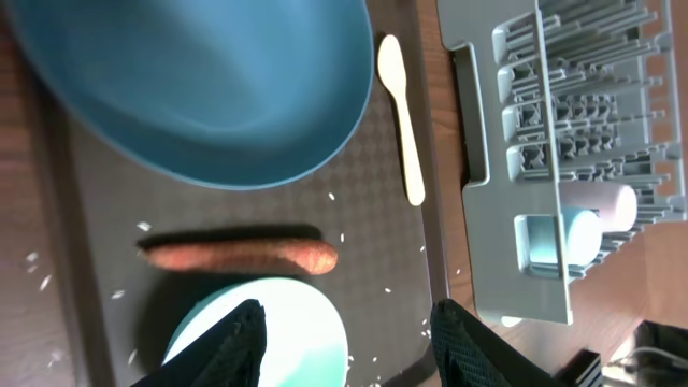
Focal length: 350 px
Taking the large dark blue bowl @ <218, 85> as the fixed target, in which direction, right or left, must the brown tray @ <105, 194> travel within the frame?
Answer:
right
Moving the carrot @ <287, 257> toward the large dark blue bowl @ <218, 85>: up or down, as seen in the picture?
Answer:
up
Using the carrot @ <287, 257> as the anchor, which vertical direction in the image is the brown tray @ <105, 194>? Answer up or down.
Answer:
up
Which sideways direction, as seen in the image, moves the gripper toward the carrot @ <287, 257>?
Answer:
left
